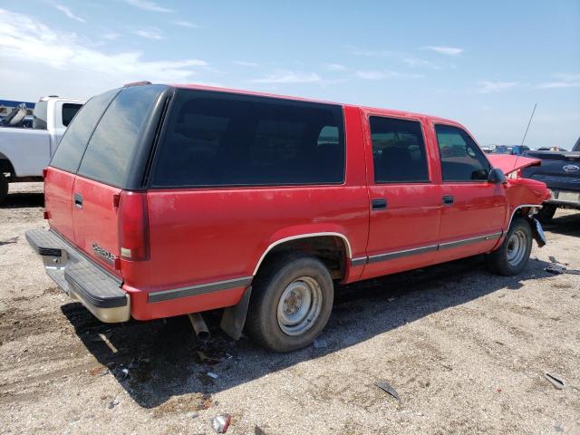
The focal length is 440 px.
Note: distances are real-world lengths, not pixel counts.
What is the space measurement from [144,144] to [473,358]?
3082mm

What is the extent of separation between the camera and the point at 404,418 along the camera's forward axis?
2877mm

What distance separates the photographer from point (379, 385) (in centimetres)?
322

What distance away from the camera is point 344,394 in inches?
121

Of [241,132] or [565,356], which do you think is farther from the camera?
[565,356]

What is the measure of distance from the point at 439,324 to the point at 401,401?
57.8 inches

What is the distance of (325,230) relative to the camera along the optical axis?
3504 mm

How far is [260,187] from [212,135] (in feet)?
1.61

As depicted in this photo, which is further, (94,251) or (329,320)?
(329,320)

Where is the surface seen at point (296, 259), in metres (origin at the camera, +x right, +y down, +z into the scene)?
(0.05, 0.33, 3.44)

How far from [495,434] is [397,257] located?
5.74ft

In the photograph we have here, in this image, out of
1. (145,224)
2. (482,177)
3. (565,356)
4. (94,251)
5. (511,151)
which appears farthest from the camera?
(511,151)

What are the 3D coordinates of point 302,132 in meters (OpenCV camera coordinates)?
(0.10, -0.68, 3.53)

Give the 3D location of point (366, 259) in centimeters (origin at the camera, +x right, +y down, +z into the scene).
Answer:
(68, 37, 393)

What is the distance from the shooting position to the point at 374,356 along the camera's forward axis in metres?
3.64

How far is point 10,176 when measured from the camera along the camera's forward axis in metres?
8.81

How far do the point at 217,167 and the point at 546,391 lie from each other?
2916 mm

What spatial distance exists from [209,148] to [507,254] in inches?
187

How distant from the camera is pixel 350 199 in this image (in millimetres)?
3678

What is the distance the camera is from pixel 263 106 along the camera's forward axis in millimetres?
3299

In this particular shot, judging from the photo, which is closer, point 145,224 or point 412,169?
point 145,224

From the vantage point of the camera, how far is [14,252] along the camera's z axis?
5754 mm

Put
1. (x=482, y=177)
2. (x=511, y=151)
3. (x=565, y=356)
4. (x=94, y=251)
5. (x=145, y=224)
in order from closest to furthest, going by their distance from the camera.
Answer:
(x=145, y=224) → (x=94, y=251) → (x=565, y=356) → (x=482, y=177) → (x=511, y=151)
